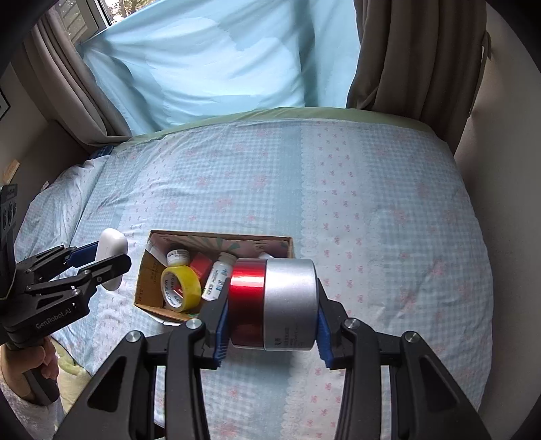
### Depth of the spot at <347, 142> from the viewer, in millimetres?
537

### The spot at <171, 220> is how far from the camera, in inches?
21.0

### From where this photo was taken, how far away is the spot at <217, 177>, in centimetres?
56.3

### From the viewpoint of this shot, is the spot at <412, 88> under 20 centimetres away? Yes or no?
no

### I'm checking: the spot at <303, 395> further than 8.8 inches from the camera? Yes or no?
yes

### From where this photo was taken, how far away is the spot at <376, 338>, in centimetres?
6.5

